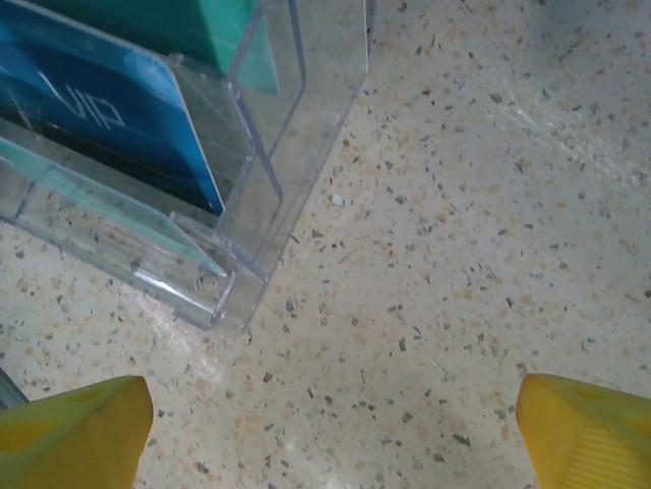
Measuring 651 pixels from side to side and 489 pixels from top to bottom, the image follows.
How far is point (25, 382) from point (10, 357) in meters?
0.011

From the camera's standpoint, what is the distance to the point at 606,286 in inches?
4.80

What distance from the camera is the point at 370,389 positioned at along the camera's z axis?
0.128 metres

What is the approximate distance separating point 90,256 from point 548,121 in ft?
0.545

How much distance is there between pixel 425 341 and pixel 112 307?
11.0 cm

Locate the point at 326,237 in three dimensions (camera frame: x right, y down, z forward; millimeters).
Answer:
(0, -4, 135)

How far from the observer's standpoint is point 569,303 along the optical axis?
0.123 m

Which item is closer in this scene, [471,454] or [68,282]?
[471,454]

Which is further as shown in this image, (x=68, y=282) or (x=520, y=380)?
(x=68, y=282)

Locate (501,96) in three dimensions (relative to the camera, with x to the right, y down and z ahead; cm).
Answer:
(5.8, -5.1, 13.1)

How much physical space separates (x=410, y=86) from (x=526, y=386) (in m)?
0.100

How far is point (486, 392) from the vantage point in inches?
4.86

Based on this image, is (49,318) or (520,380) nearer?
(520,380)

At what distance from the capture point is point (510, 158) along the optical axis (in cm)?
12.9

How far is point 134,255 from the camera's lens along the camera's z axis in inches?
5.62

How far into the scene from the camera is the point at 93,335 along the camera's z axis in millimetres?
142

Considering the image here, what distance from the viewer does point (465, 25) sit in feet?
0.443

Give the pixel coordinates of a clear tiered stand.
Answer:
(254,204)
